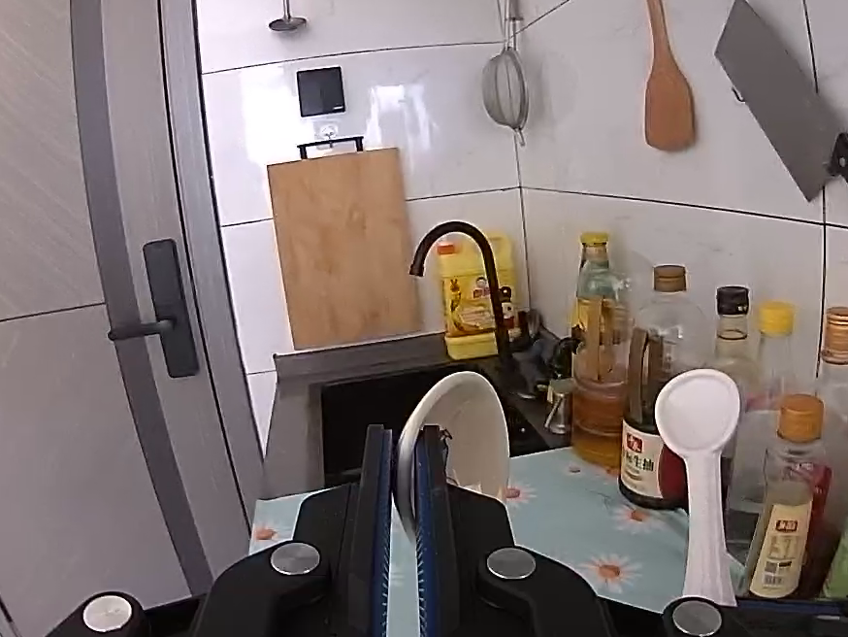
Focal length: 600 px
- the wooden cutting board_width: 25.7 centimetres.
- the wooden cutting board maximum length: 36.1 centimetres.
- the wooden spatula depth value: 60.2 centimetres.
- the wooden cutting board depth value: 113.9 centimetres.
